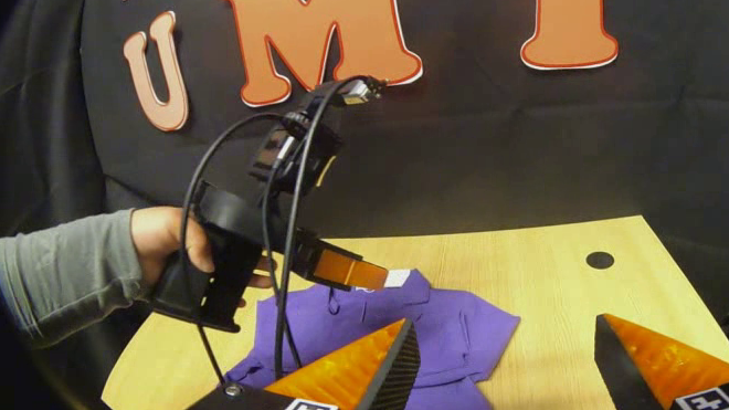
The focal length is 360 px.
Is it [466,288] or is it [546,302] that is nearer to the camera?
[546,302]

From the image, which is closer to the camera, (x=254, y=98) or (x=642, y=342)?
(x=642, y=342)

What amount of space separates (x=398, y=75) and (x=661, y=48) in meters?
0.438

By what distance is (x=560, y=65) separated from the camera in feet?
1.452

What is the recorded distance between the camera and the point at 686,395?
2.18 inches

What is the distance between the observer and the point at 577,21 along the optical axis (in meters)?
0.387

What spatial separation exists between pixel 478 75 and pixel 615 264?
460 mm

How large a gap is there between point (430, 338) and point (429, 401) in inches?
4.99

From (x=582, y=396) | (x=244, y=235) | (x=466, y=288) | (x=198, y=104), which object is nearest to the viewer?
(x=244, y=235)

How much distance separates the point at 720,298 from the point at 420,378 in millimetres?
864

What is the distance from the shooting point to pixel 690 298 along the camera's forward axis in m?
0.373

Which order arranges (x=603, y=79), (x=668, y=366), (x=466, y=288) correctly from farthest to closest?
(x=466, y=288), (x=603, y=79), (x=668, y=366)

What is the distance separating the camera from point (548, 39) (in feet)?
1.380

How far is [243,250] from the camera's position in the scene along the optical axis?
0.310 metres

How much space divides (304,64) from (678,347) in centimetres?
60.7

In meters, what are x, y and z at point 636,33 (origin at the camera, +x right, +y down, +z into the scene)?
(0.394, -0.304, 0.364)

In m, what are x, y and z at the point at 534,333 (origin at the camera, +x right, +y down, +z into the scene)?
(0.232, 0.223, 0.453)

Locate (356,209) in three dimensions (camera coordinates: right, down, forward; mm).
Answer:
(-18, 11, 765)

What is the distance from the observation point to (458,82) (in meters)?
0.511

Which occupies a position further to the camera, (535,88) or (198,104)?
(198,104)

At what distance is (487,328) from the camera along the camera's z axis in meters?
0.486

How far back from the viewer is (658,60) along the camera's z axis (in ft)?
1.235

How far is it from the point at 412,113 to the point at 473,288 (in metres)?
0.358
